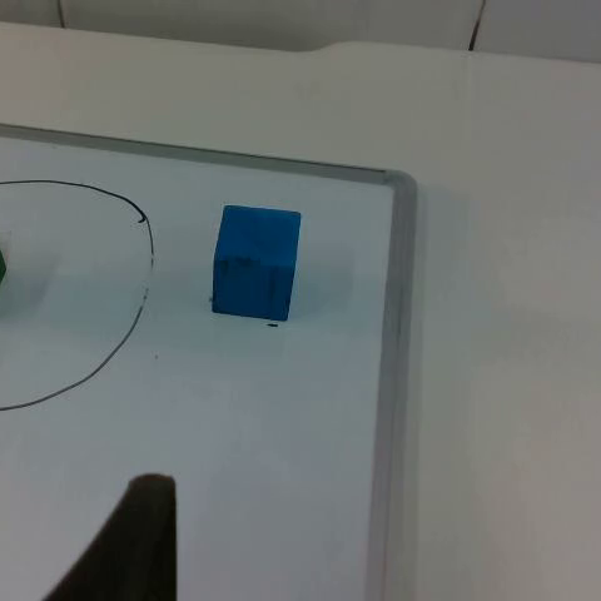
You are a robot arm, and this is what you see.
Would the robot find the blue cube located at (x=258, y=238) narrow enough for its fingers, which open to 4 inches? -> Yep
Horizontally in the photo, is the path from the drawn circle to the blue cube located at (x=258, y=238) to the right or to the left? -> Right
